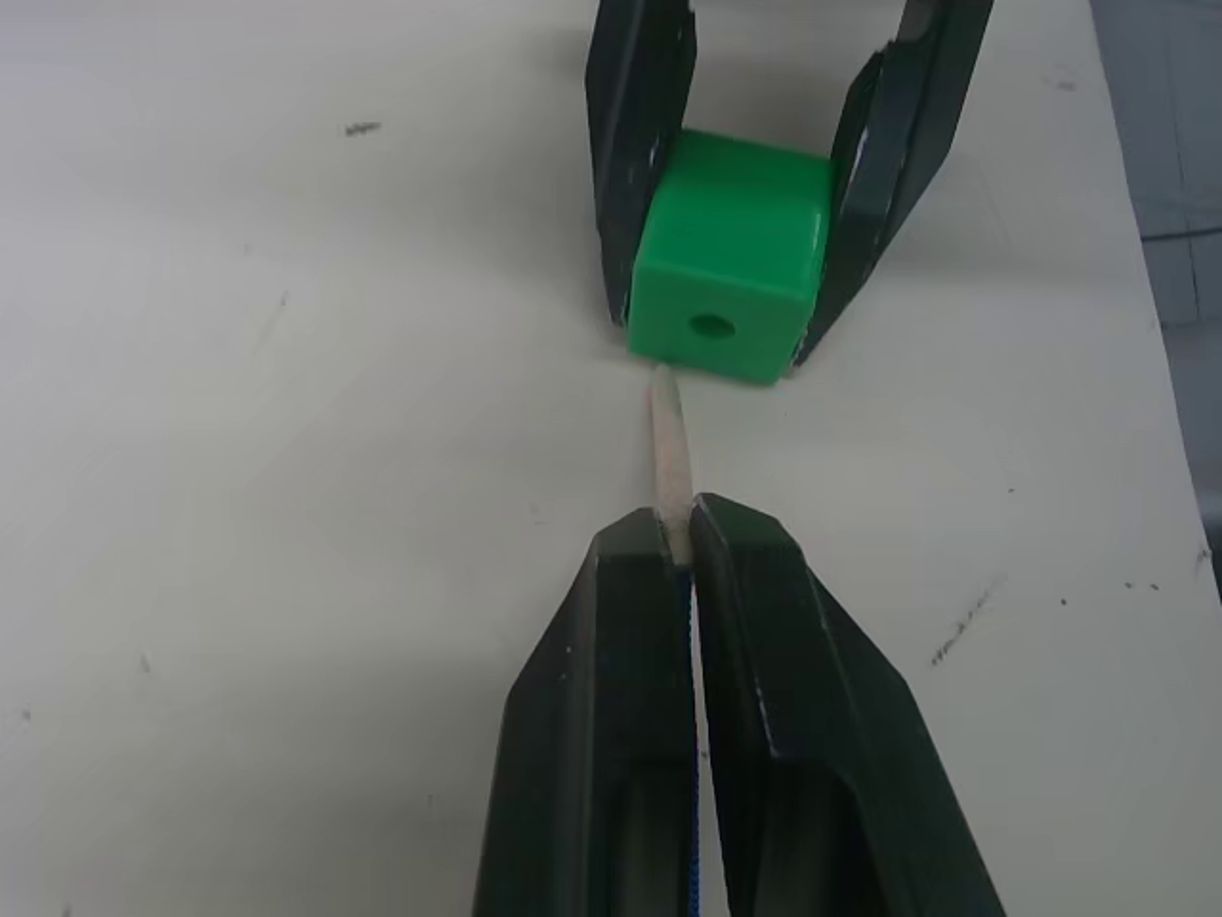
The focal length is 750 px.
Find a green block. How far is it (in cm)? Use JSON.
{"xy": [728, 272], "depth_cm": 11.6}
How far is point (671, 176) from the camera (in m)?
0.12
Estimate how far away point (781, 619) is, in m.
0.07
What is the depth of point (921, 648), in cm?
12.1
